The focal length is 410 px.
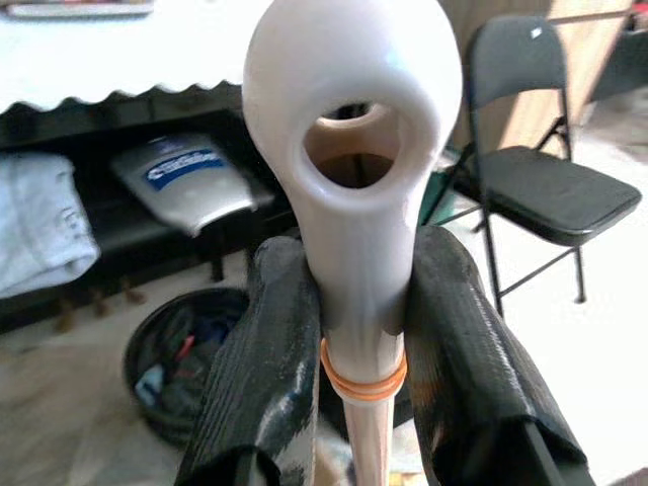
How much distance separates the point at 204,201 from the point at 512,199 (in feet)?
2.222

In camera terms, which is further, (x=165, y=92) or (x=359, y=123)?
(x=165, y=92)

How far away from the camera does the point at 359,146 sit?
7.3cm

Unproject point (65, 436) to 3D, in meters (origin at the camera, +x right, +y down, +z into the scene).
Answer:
(-0.530, 0.400, 0.821)

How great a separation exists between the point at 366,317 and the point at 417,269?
15 mm

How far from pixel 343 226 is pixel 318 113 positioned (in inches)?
0.71

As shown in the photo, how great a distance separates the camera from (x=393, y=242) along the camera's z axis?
0.234ft

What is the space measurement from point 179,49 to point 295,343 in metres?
0.631

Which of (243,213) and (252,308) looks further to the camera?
(243,213)

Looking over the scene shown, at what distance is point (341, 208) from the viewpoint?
65 mm

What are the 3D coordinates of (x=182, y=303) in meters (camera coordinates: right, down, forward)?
(-0.270, 0.119, 0.761)

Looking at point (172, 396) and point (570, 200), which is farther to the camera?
point (570, 200)

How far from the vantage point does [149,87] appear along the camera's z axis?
58.6 cm

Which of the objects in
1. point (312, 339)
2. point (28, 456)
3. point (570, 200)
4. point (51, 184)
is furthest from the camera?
point (570, 200)

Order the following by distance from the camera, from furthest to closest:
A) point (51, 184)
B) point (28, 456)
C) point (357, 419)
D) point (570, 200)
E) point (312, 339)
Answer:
1. point (570, 200)
2. point (28, 456)
3. point (51, 184)
4. point (357, 419)
5. point (312, 339)

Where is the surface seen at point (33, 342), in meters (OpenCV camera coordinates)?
(-0.682, 0.241, 0.944)

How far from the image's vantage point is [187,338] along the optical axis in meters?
0.702

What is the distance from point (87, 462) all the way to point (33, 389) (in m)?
0.210

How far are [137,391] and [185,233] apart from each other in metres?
0.255

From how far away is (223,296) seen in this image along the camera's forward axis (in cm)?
79.2

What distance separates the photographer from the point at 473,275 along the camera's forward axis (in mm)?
78

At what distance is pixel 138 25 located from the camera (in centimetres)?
54.5

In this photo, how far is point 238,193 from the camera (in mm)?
717
